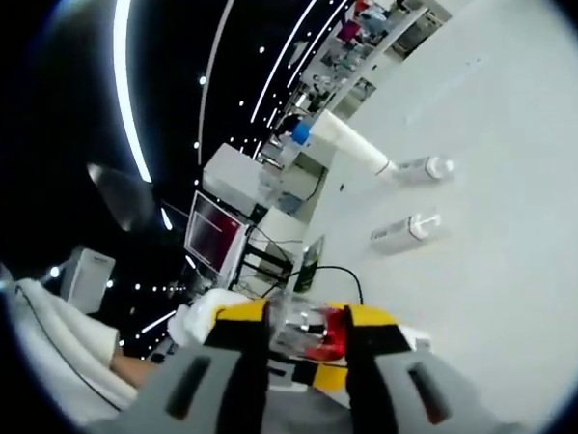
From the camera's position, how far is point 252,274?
194.3 centimetres

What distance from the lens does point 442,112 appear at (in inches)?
10.62

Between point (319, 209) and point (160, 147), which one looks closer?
point (319, 209)

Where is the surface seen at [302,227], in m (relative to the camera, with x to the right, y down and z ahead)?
(0.157, 0.123, 2.353)

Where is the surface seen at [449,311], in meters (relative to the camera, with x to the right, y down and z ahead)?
(0.155, 0.095, 0.136)

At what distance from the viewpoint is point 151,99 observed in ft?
6.13

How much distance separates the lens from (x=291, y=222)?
2.31m

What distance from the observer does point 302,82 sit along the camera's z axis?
15.126 feet

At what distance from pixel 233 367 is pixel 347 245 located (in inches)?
14.90

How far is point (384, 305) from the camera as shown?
0.23 m

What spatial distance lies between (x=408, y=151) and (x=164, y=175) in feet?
13.14

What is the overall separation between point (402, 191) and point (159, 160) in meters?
3.72

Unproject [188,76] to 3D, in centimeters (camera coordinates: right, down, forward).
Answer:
(-155.5, -205.8, 220.8)

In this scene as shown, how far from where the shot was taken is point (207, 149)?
4.43 m

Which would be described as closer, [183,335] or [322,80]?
[183,335]

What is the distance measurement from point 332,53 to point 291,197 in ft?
12.83

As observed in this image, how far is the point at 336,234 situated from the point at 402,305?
29.0cm

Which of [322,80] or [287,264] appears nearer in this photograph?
[287,264]

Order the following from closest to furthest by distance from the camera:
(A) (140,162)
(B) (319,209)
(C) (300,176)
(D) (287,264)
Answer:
(B) (319,209) < (D) (287,264) < (A) (140,162) < (C) (300,176)

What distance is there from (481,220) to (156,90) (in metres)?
3.11

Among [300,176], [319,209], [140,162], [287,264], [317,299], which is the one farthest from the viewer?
[300,176]

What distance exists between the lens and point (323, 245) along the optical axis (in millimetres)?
512

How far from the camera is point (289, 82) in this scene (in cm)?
469.9
